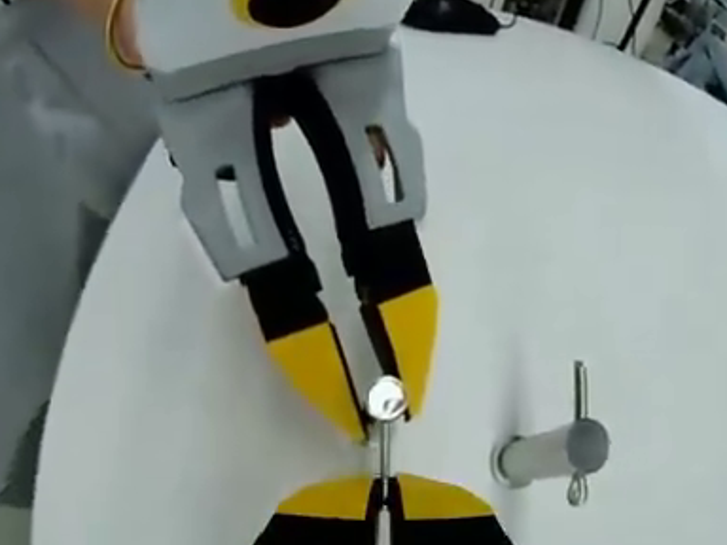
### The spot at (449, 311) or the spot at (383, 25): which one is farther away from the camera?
spot at (449, 311)

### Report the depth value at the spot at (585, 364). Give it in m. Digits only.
0.191

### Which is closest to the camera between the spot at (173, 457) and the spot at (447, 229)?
spot at (173, 457)

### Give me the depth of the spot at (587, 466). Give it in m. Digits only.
0.104

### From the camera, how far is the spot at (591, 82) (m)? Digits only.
0.350

